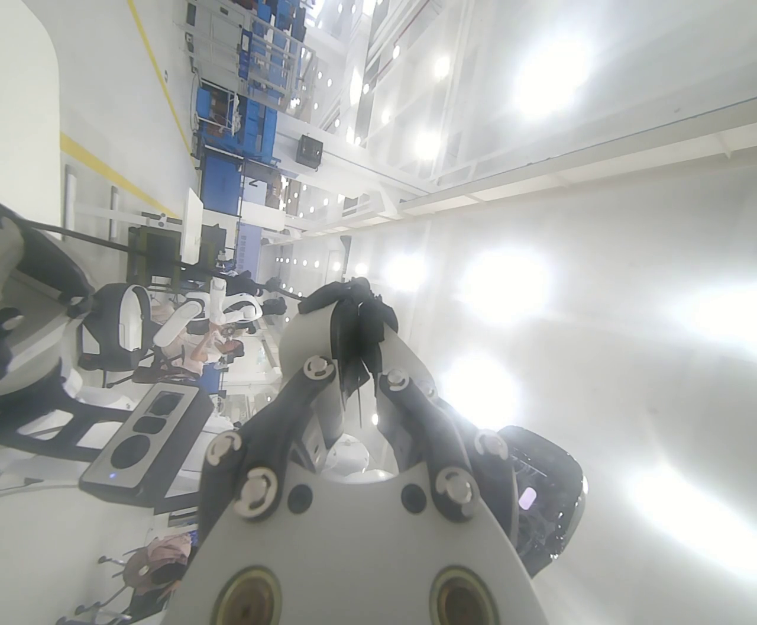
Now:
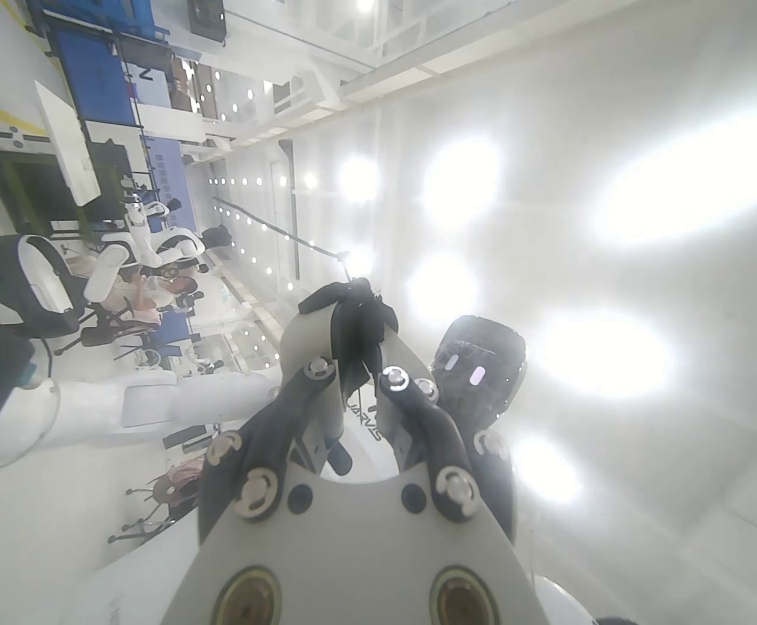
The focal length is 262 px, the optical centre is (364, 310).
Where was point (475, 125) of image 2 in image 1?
[517, 242]
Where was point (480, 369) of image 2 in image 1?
[530, 491]
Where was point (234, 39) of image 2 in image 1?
[324, 168]
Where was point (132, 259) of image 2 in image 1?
[202, 315]
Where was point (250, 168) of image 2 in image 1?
[312, 253]
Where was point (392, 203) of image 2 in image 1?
[433, 297]
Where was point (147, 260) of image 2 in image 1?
[214, 318]
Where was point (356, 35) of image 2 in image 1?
[417, 170]
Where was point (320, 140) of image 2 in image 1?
[375, 239]
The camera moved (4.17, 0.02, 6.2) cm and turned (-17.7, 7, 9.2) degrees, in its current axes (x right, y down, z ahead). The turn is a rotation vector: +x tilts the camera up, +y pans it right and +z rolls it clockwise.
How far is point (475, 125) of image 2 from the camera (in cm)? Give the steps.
In image 1: (517, 242)
Lens distortion: small
Without the rotation = (517, 242) rotated by (17.7, -7, -9.2) degrees = (476, 128)
Shift in y = 128 − 125 = 3 px, too small to triangulate
Depth by eye ≈ 499.3 cm
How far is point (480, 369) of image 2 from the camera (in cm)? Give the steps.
In image 1: (530, 491)
Lens distortion: small
Without the rotation = (530, 491) rotated by (17.7, -7, -9.2) degrees = (487, 363)
Shift in x = 487 − 480 = 7 px, too small to triangulate
Depth by eye ≈ 47.9 cm
